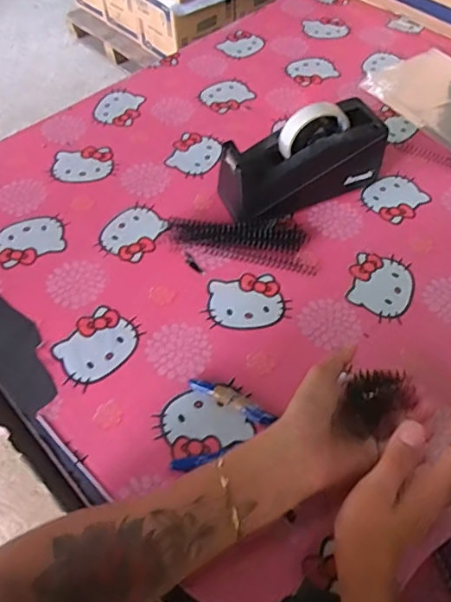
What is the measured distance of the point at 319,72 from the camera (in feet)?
2.693

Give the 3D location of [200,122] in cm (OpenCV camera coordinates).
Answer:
(-3.9, -27.1, 76.8)

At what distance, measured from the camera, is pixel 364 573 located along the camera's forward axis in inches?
14.64

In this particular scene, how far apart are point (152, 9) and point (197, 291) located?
1.992 m

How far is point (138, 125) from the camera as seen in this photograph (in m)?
0.768

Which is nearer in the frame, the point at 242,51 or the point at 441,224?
the point at 441,224

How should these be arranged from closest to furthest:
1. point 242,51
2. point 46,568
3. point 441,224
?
point 46,568 → point 441,224 → point 242,51

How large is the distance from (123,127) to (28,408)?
0.435 metres

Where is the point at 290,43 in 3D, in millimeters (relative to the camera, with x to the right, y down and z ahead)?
(116, -460, 883)

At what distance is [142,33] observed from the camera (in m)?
2.306

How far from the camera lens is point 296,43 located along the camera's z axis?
0.880 m

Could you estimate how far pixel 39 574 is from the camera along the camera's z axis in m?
0.380

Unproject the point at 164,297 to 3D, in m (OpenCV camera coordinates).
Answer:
(-0.067, -0.005, 0.585)

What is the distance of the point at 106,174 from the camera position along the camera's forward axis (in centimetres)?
71.0

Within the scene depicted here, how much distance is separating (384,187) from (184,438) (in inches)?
16.07

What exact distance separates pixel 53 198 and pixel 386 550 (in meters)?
0.551

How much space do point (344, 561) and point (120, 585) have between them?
0.155 meters

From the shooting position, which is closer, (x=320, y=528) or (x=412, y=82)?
(x=320, y=528)

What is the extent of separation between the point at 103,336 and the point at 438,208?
43.7 cm

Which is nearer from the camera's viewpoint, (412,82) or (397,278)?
(397,278)

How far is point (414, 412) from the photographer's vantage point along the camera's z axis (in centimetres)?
44.6

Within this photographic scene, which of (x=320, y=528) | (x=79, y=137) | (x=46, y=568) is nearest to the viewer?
(x=46, y=568)

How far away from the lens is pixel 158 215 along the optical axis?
65.6cm
